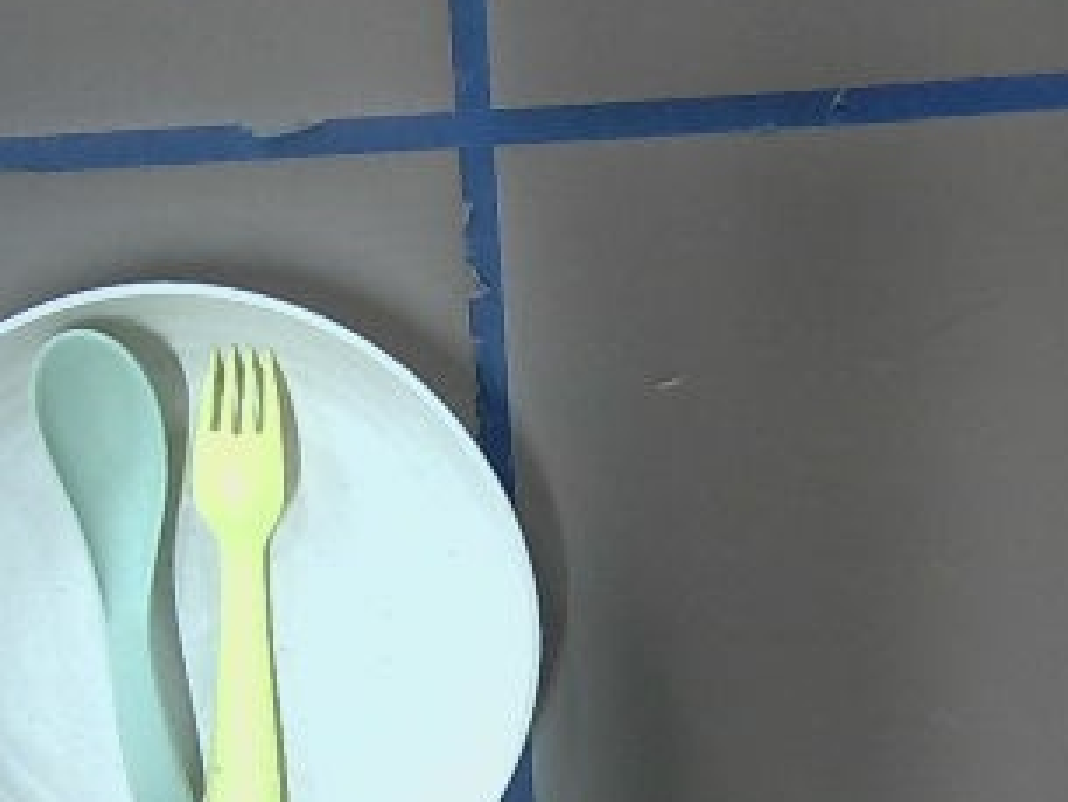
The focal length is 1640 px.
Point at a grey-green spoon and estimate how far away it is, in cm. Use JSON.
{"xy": [99, 418], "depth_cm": 45.5}
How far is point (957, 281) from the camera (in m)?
0.46
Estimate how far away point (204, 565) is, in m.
0.48
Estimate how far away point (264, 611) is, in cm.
47.6
